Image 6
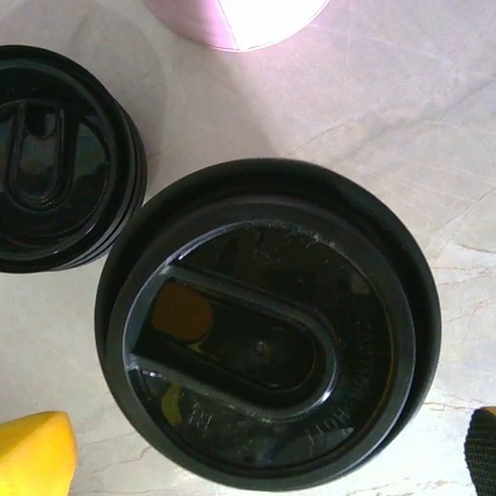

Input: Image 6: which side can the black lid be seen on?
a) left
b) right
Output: a) left
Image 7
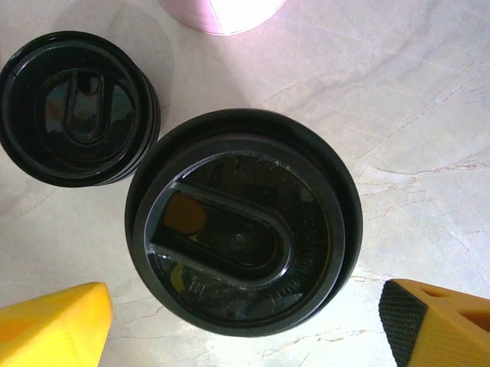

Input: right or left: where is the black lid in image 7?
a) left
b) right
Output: a) left
